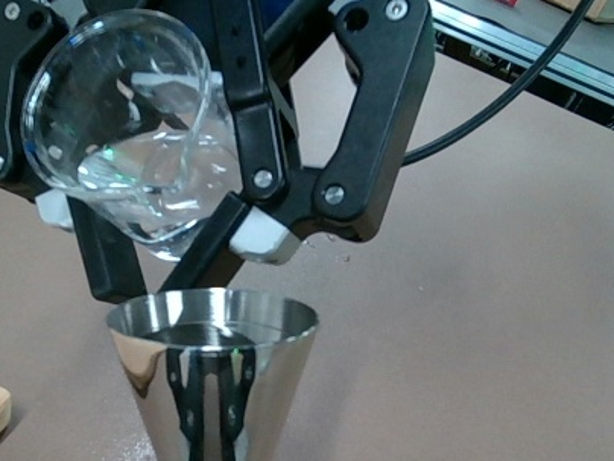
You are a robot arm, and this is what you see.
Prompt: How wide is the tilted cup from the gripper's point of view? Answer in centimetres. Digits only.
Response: 6.6

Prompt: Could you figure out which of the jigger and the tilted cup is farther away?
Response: tilted cup

